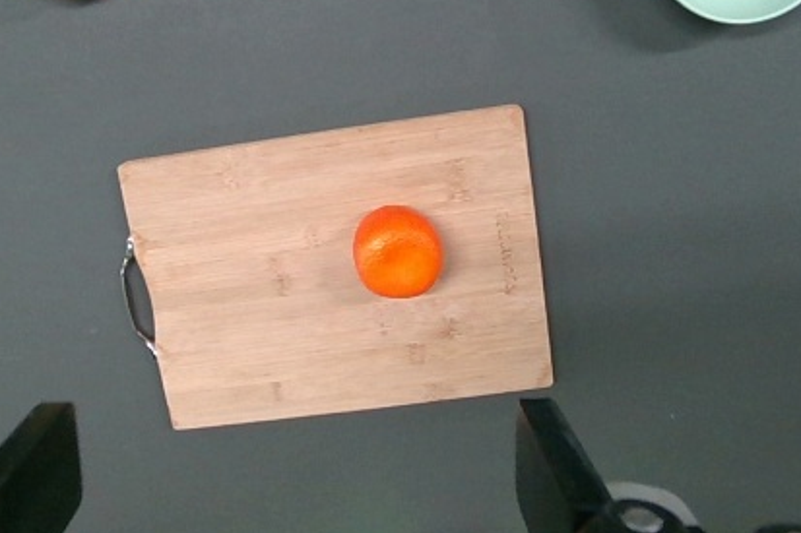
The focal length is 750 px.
Question: Which would be more likely to stick out past the edges of a small coaster if placed on it, the cutting board at (270, 330) or the orange at (400, 254)?
Answer: the cutting board

Question: If you rescaled a life-size picture of the cutting board at (270, 330) to the real size of the orange at (400, 254), would it get smaller?
Answer: yes

